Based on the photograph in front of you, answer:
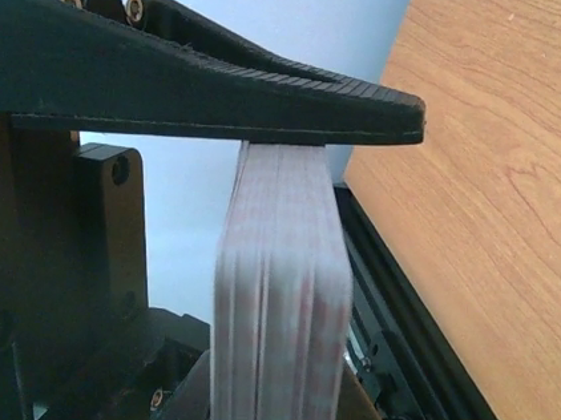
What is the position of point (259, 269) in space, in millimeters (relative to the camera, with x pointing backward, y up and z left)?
(-54, -6, 2)

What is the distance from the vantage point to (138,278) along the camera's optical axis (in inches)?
5.77

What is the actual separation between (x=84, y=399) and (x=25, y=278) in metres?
0.031

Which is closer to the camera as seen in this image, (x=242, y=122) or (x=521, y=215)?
(x=242, y=122)

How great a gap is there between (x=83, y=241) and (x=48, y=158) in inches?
0.94

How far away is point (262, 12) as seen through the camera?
0.468m

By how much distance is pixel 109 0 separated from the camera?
0.340ft

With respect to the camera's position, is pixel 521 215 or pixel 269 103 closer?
pixel 269 103

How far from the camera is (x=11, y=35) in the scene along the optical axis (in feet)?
0.232

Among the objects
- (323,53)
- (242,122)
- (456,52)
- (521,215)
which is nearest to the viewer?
(242,122)

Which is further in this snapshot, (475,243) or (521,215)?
(475,243)

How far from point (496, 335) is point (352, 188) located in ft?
0.739

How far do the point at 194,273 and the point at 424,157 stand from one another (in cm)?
33.3

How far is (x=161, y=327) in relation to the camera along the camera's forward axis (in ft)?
0.463

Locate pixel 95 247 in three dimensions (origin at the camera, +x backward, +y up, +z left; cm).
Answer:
(-12.7, -0.9, 4.5)

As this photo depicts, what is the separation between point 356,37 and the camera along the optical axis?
1.634ft

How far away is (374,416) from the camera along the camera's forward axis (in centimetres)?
7.0

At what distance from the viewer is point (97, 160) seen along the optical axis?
120mm

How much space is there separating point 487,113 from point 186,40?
0.903ft

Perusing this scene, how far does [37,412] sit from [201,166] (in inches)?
17.59

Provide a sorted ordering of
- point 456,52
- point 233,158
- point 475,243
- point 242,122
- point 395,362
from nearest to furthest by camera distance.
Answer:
point 242,122, point 475,243, point 456,52, point 395,362, point 233,158

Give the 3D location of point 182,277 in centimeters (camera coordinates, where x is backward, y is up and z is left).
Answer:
(-62.8, -8.0, 11.8)

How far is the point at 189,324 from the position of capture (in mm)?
143
